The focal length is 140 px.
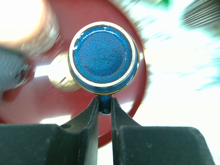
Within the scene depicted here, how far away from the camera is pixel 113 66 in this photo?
0.102 meters

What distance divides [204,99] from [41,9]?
1.203ft

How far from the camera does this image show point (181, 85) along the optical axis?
1.004 ft

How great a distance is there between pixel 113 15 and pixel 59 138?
10.27 inches

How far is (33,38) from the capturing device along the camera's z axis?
0.550 ft

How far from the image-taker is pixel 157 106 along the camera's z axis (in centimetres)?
29.9

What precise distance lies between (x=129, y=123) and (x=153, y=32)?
25.1cm

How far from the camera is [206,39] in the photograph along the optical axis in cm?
30.9

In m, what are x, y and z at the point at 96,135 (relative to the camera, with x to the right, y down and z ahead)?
(-0.010, 0.041, 0.108)

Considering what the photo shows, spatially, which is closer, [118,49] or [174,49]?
[118,49]

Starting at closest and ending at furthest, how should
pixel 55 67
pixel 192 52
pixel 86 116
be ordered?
1. pixel 86 116
2. pixel 55 67
3. pixel 192 52

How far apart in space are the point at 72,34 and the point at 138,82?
0.509 ft

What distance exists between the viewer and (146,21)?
0.910ft

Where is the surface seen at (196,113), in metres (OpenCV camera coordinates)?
(0.207, 0.074, 0.321)

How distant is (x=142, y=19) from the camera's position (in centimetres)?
27.6

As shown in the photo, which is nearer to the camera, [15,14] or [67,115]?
[15,14]

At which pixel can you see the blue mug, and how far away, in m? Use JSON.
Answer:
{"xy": [104, 55], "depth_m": 0.102}

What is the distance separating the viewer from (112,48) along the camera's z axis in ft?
0.336
